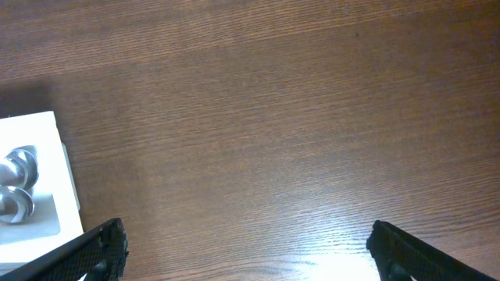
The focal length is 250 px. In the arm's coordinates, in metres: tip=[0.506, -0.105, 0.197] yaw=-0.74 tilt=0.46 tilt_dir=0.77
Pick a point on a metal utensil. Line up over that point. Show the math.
Metal utensil: pixel (16, 200)
Spot straight below the gripper: (243, 174)
Error right in the image ≈ -0.224 m
Error up in the image ≈ -0.022 m
Image right, in the arm's axes = (cos(yaw), sin(yaw)) = (cos(-0.74), sin(-0.74)) = (0.738, -0.674)
Image up, in the arm's axes = (-sin(yaw), cos(yaw)) = (0.674, 0.738)
Move = error right * image right + error up * image up = -0.224 * (0.738, -0.674) + (-0.022) * (0.674, 0.738) = (-0.180, 0.135) m
Target = tip + move = (0.506, -0.105) + (-0.180, 0.135) = (0.326, 0.030) m
Distance to move = sqrt((-0.180)^2 + 0.135^2) = 0.225 m
Lined up already (within 0.02 m)? 0.225 >= 0.02, so no
